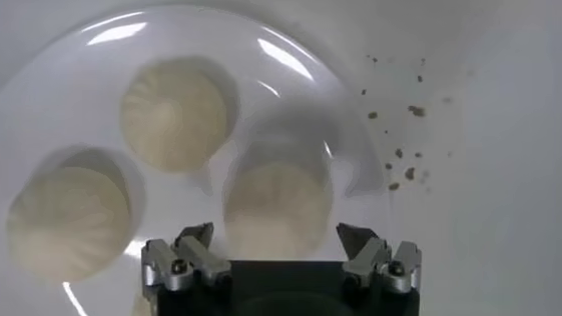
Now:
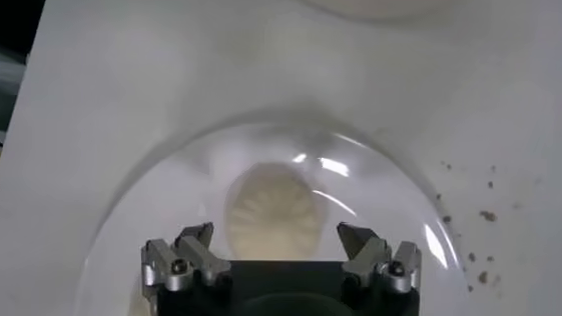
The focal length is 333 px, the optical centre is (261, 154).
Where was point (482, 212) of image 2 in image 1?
[410, 107]
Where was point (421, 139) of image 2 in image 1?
[345, 31]
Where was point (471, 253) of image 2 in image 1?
[398, 149]
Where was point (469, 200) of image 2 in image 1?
[396, 95]
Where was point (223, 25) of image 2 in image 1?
out of view
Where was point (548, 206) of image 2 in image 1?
[480, 100]
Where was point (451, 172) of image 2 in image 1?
[377, 66]
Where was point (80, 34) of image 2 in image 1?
out of view
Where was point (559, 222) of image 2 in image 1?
[491, 116]
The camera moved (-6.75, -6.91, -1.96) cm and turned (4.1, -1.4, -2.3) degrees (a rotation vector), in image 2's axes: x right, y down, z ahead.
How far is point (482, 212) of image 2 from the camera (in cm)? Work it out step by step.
Same point in image 1: (410, 107)
Lens distortion: small
With the camera's turn undone = (410, 107) rotated by (-4.1, 1.4, 2.3) degrees = (420, 137)
Disparity in y = 137 - 212 = -75 px
Pixels from centre = 137 - 154 = -17 px
Depth = (focal length · move down - pixels from centre · move ahead) / disparity = (333 · (-6.91) - (-17) · (-1.96)) / (-75) = (-2301.03 - 33.32) / (-75) = -2334.35 / (-75) = 31.1 cm
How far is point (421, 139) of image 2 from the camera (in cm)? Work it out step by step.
Same point in image 1: (345, 31)
Lens distortion: small
With the camera's turn undone = (345, 31) rotated by (-4.1, 1.4, 2.3) degrees = (356, 60)
Disparity in y = 60 - 139 = -79 px
Pixels from centre = 60 - 154 = -94 px
Depth = (focal length · move down - pixels from centre · move ahead) / disparity = (333 · (-6.91) - (-94) · (-1.96)) / (-79) = (-2301.03 - 184.24) / (-79) = -2485.27 / (-79) = 31.5 cm
